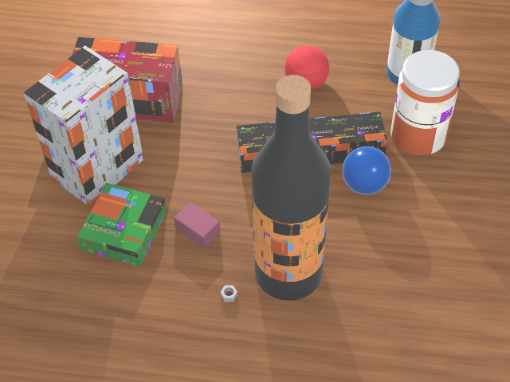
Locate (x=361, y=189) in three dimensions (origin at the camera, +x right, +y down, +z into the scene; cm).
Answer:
(12.3, -0.2, 105.6)

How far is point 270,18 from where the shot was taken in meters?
1.267

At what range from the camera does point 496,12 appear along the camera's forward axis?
1.267 metres

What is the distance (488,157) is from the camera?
3.664 ft

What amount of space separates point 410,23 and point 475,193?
0.719 feet

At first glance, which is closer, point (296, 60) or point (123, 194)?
point (123, 194)

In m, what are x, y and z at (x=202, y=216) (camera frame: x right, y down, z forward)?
(-0.059, 0.029, 1.043)

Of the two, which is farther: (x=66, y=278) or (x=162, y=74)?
(x=162, y=74)

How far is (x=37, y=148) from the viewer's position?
1137 millimetres

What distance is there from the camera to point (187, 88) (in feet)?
3.910

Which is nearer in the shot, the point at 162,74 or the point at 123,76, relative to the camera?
the point at 123,76

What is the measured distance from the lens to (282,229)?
2.929 feet

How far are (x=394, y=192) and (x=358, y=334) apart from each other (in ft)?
0.639

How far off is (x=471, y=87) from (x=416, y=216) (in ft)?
0.731

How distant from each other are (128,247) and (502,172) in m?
0.455

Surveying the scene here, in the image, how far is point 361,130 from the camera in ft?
3.591

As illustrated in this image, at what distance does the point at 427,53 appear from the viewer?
1054mm
